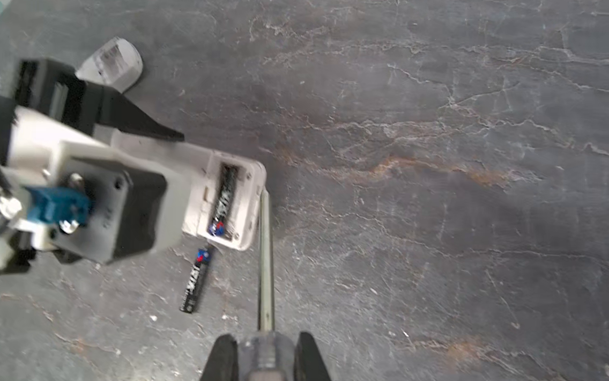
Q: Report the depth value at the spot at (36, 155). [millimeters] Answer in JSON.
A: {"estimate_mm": 154}
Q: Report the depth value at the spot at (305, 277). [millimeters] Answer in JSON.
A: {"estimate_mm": 254}
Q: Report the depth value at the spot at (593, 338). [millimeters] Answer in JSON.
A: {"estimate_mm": 214}
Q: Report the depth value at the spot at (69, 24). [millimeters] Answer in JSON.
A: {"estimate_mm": 415}
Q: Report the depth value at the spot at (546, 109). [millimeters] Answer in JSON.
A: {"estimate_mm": 255}
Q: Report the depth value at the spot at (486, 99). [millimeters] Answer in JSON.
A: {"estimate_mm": 266}
